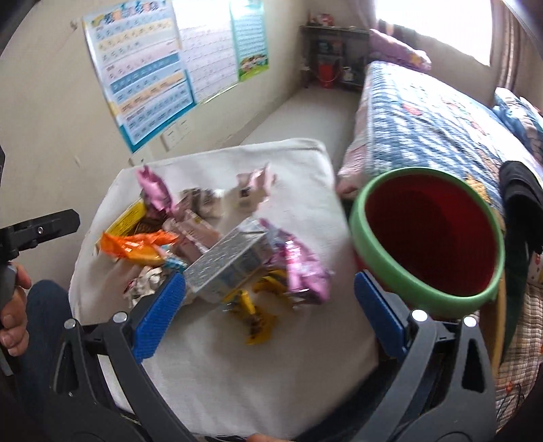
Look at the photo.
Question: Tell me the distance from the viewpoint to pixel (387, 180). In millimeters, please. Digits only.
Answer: 286

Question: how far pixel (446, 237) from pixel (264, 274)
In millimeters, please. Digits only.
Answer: 334

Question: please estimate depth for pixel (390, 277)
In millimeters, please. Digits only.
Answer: 166

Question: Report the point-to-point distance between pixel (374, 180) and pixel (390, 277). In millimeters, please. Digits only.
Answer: 165

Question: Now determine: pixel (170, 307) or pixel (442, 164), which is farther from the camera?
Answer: pixel (442, 164)

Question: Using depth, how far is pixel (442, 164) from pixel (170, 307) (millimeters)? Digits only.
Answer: 499

